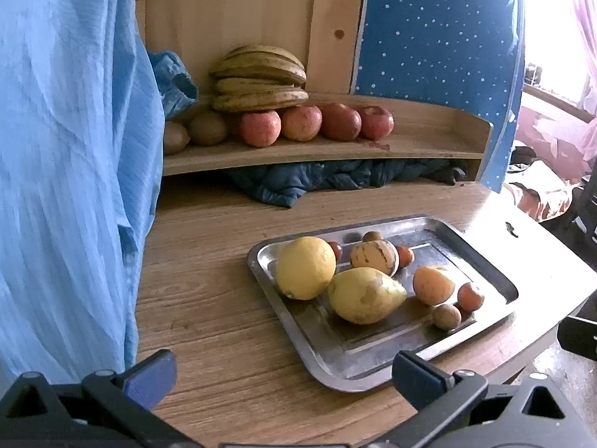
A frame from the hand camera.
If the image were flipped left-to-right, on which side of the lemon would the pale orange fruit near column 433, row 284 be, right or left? left
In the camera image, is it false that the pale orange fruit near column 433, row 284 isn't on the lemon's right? yes
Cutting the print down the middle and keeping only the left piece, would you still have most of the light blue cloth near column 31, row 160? yes
